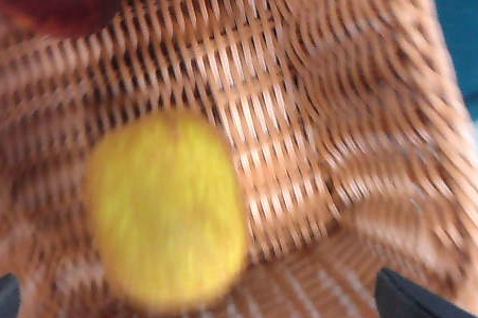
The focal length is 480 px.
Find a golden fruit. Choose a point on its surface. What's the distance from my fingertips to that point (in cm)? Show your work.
Where the fingertips would meet: at (203, 284), depth ≈ 12.3 cm
Golden fruit: at (165, 210), depth ≈ 16.8 cm
Forward = object depth - fingertip depth = 16.8 - 12.3 = 4.5 cm
Right of the fingertips ≈ -1.3 cm
Down from the fingertips ≈ -1.5 cm
Distance = √(forward² + right² + down²) = √(4.5² + (-1.3)² + (-1.5)²) = 4.9 cm
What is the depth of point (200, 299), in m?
0.17
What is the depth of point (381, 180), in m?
0.19
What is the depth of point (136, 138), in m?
0.17
